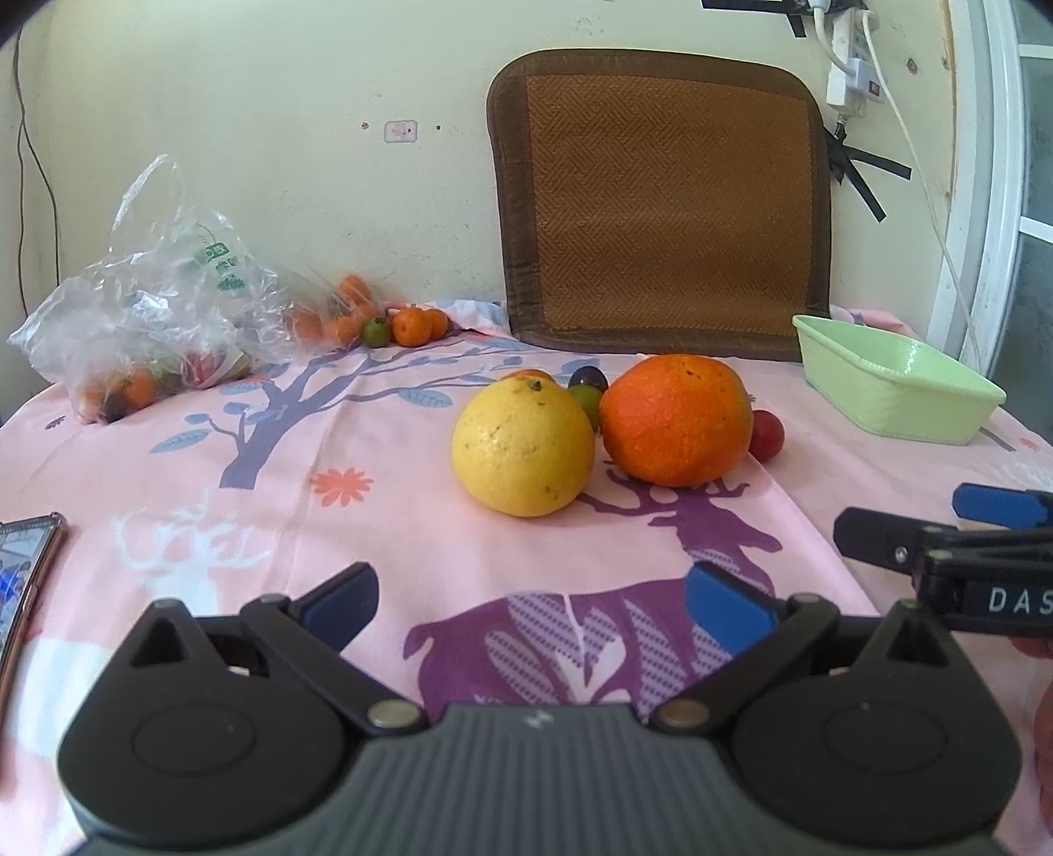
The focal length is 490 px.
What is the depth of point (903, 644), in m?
0.074
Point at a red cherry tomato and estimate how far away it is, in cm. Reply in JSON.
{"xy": [769, 435], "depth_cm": 25.8}
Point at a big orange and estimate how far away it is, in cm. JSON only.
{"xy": [674, 417], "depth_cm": 20.8}
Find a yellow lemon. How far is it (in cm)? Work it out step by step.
Pixel: (524, 444)
Edges: (454, 430), (593, 461)
Apparent size = √((593 − 454)² + (461 − 430)²) = 142 px
Real size ≈ 6.1 cm
Depth = focal length × real size ÷ apparent size = 490 × 6.1 ÷ 142 = 21.0 cm
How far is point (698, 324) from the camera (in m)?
0.504
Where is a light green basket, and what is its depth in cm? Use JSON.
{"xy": [894, 384], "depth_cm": 27.4}
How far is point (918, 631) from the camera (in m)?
0.072
